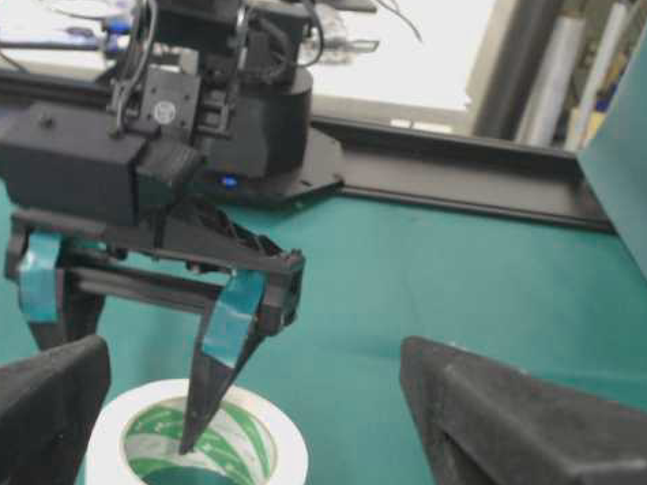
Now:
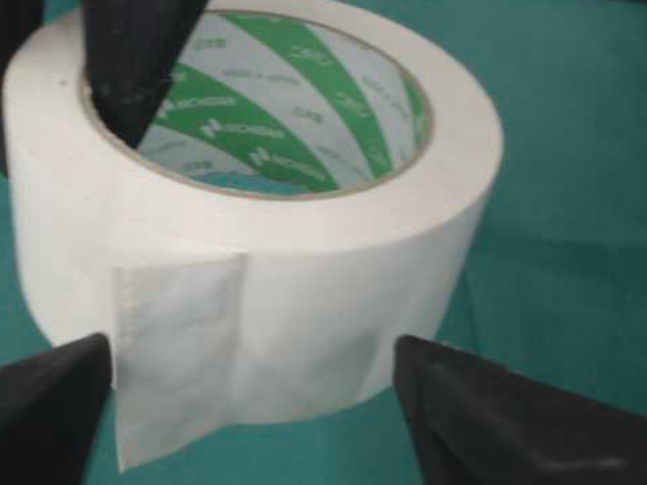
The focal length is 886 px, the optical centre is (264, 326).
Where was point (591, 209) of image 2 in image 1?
[519, 348]
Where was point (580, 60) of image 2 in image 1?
[516, 261]
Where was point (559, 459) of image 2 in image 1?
on the gripper
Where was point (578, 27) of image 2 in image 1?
[515, 242]
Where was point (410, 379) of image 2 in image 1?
on the gripper
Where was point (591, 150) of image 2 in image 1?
[520, 314]
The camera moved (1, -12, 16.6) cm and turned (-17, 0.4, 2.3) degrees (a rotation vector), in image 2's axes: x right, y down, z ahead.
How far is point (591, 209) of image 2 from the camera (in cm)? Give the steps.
In image 1: (519, 348)
Lens distortion: small
With the camera's turn undone = (519, 348) rotated by (17, -0.4, -2.3) degrees = (517, 69)
Disparity in y = 69 − 209 = -140 px
Pixels from centre = 69 − 326 = -257 px
Depth = (focal length × move down − pixels from centre × move ahead) ÷ disparity = (886 × (-12) − (-257) × 16.6) ÷ (-140) = (-10632 − (-4266.2)) ÷ (-140) = -6365.8 ÷ (-140) = 45.5 cm
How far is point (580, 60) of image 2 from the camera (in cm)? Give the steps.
In image 1: (516, 261)
Lens distortion: small
With the camera's turn undone = (516, 261) rotated by (17, -0.4, -2.3) degrees = (518, -28)
Disparity in y = -28 − 60 = -88 px
Pixels from centre = -28 − 326 = -354 px
Depth = (focal length × move down − pixels from centre × move ahead) ÷ disparity = (886 × (-12) − (-354) × 16.6) ÷ (-88) = (-10632 − (-5876.4)) ÷ (-88) = -4755.6 ÷ (-88) = 54.0 cm
